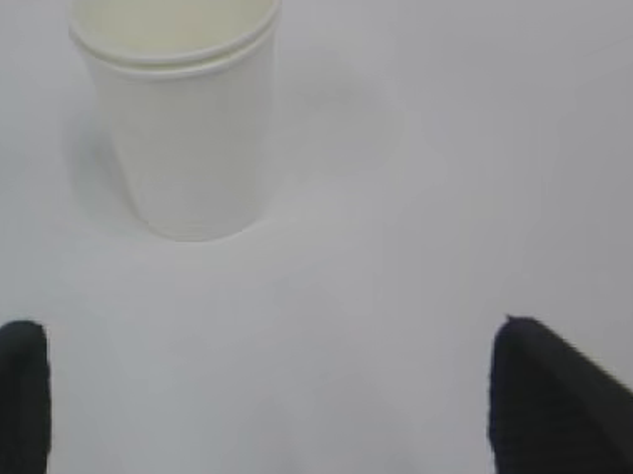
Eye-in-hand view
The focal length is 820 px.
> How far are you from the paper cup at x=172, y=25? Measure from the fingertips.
19.2 cm away.
